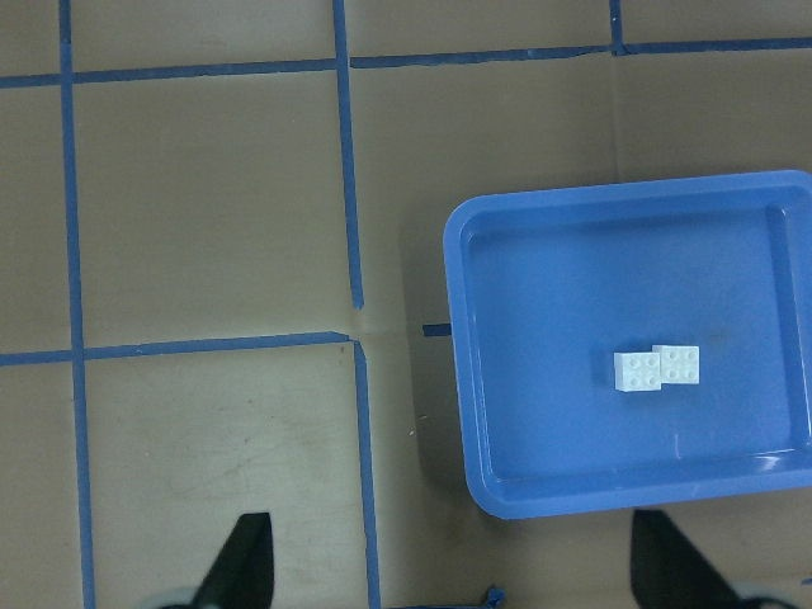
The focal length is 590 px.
Q: lateral offset of the tray at (495,253) from the end effector's fingertips.
6.0 centimeters to the right
In the picture from the camera on the wrist, what's the up/down difference between the tray at (495,253) and the gripper's direction line?
6.4 centimeters up
Quick check: fingertips to the tray at (495,253), along the approach axis, how far?
36.3 centimeters
